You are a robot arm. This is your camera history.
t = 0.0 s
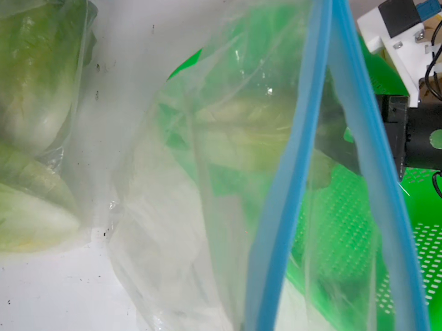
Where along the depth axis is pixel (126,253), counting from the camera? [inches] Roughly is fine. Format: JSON {"result_in": 14}
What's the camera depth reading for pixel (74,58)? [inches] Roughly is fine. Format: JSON {"result_in": 13}
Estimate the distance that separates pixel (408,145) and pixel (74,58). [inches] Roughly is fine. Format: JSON {"result_in": 13}
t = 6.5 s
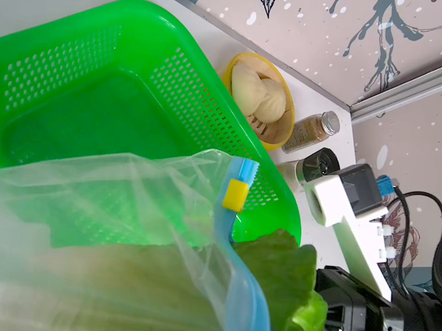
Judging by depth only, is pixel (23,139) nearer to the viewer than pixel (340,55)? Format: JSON {"result": true}
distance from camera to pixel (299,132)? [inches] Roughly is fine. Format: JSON {"result_in": 23}
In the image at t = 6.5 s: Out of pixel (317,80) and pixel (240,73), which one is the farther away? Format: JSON {"result": "pixel (317,80)"}
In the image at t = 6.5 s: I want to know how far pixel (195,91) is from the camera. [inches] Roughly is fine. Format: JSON {"result_in": 17}
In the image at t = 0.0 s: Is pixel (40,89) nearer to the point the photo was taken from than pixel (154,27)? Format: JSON {"result": true}
